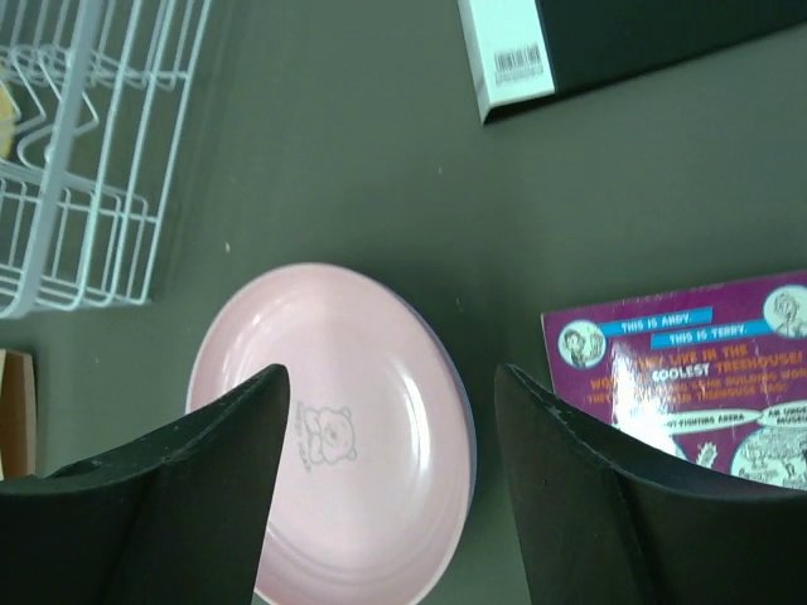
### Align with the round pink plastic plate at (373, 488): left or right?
left

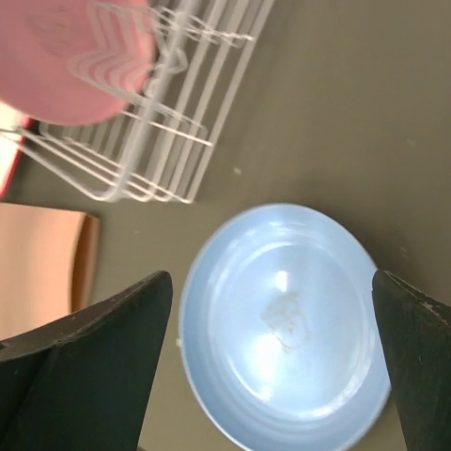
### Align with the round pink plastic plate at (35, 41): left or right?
left

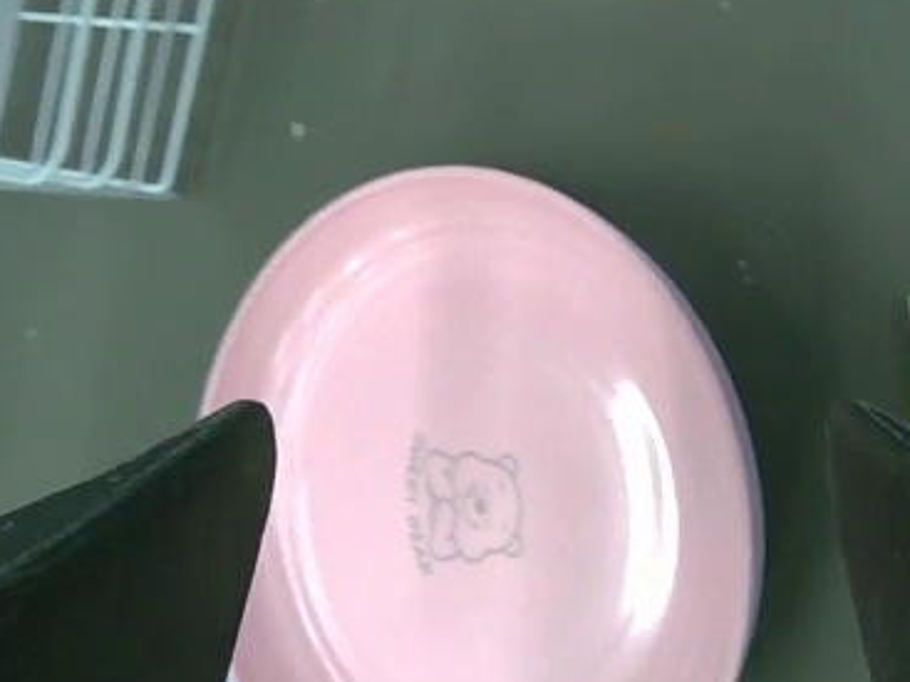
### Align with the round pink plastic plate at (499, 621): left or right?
left

